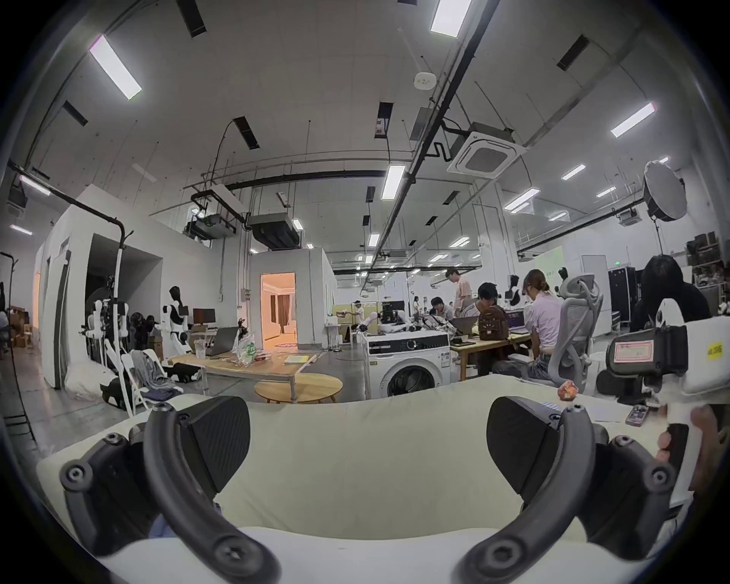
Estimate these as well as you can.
<question>Of the point at (397, 353) and the point at (483, 202), which one is farther from the camera?</question>
<answer>point at (483, 202)</answer>
<question>Which of the point at (357, 120) or the point at (404, 275) is the shorter distance from the camera?</question>
<answer>point at (357, 120)</answer>
<question>Compare the depth of the point at (376, 391) and the point at (438, 463); which is closer to the camera?</question>
<answer>point at (438, 463)</answer>
<question>The point at (397, 353) to the point at (357, 120), how far? (in centimeters) Just the number.</question>
<answer>491</answer>
<question>How far does the point at (258, 139) lie from the point of view of this shot? (in centimeters) Just the number.</question>
<answer>394</answer>
